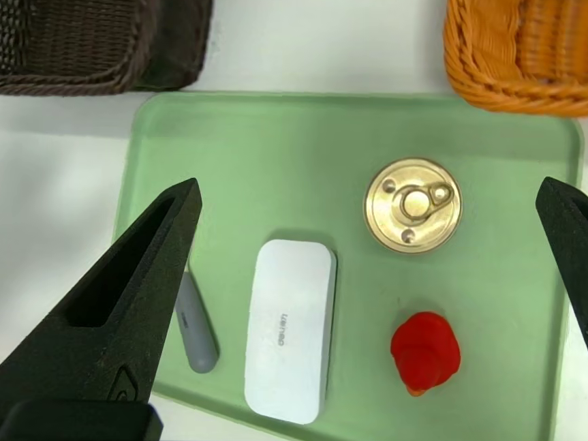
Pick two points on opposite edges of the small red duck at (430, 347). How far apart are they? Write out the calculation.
Real size: about 4.3 cm
Edge pixels: (396, 366), (454, 335)
Size in pixels = sqrt((454 - 396)^2 + (366 - 335)^2) = 66 px
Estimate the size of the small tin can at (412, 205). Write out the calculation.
Real size: about 6.3 cm
Edge pixels: (364, 205), (460, 205)
Size in pixels = 460 - 364 = 96 px
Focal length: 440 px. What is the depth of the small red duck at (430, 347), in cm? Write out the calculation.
Distance = focal length * real size / size in pixels = 440 * 4.3 / 66 = 28.7 cm
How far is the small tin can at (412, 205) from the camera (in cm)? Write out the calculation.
Distance = focal length * real size / size in pixels = 440 * 6.3 / 96 = 28.9 cm
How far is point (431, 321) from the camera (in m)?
0.292
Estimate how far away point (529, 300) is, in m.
0.294
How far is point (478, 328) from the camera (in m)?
0.303
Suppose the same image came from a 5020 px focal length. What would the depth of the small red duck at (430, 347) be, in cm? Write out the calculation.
Distance = focal length * real size / size in pixels = 5020 * 4.3 / 66 = 327.1 cm
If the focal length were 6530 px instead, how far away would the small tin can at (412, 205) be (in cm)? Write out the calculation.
Distance = focal length * real size / size in pixels = 6530 * 6.3 / 96 = 428.5 cm
